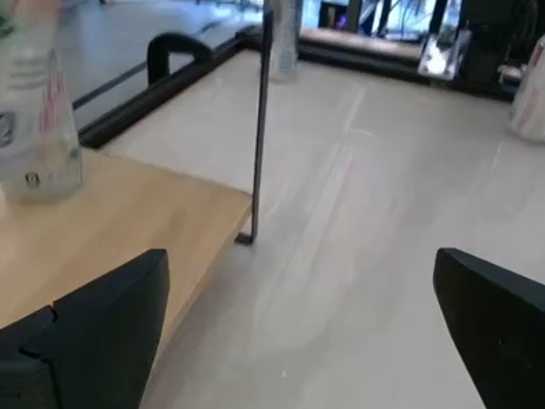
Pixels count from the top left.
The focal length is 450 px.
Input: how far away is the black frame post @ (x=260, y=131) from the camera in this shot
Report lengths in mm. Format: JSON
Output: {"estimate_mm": 302}
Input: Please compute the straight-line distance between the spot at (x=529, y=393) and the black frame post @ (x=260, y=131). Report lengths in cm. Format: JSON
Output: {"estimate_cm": 24.5}
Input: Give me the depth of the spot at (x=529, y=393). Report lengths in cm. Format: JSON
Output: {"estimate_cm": 7.7}
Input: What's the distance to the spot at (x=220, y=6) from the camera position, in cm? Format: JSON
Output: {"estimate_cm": 364.9}
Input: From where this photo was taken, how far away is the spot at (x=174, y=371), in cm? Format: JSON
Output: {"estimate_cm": 27.0}
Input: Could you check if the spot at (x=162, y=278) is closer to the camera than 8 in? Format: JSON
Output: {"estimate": true}
